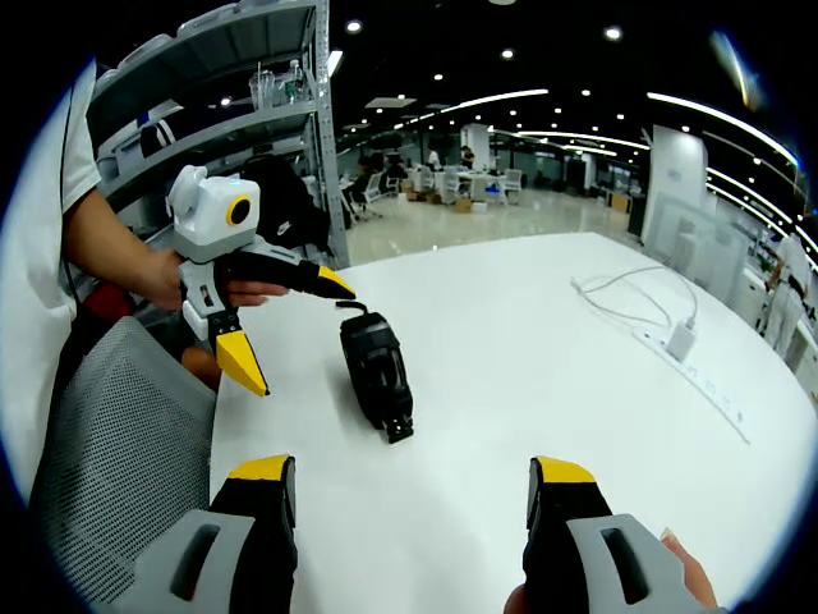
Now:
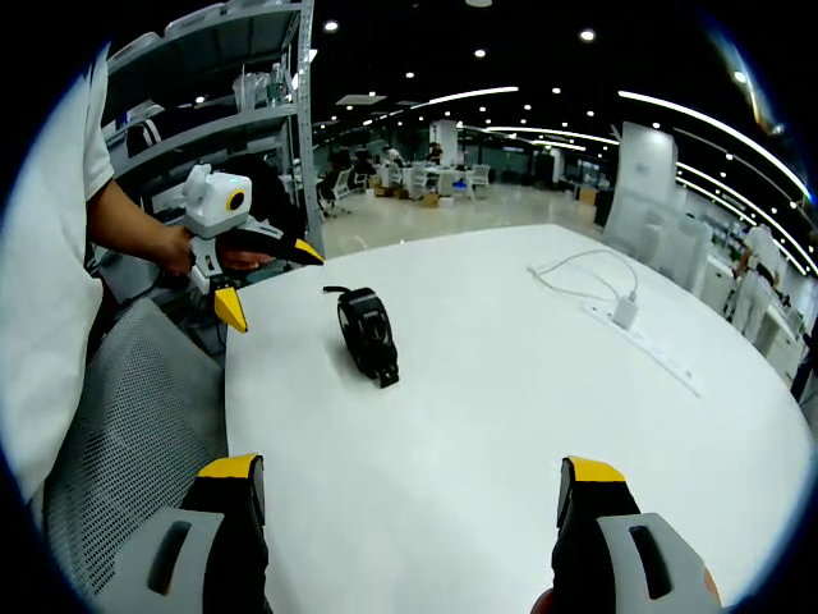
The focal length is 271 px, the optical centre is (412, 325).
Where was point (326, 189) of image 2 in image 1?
[357, 193]
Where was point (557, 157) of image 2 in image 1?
[589, 163]
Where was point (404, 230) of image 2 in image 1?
[437, 236]
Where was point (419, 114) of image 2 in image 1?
[450, 118]
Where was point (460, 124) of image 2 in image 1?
[491, 128]
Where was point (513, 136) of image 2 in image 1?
[544, 140]
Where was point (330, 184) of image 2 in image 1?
[361, 188]
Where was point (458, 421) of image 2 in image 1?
[483, 493]
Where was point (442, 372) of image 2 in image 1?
[469, 425]
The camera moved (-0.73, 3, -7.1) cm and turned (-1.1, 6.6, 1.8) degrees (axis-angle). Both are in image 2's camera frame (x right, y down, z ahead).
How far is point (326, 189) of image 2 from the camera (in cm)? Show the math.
In image 1: (357, 193)
Lens distortion: too large to triangulate
Depth by eye: about 348.8 cm
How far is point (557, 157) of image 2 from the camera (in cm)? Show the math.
In image 1: (589, 163)
Lens distortion: too large to triangulate
Depth by eye: about 424.6 cm
